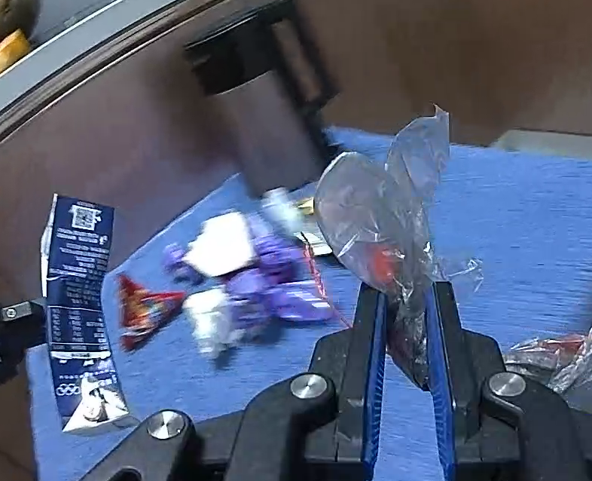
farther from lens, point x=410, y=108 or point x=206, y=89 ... point x=410, y=108
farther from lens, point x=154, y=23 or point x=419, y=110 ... point x=419, y=110
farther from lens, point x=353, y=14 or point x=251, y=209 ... point x=353, y=14
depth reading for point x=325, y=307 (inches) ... 16
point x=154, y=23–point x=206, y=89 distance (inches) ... 7
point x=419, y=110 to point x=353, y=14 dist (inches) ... 11
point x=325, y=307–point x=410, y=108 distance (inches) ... 28
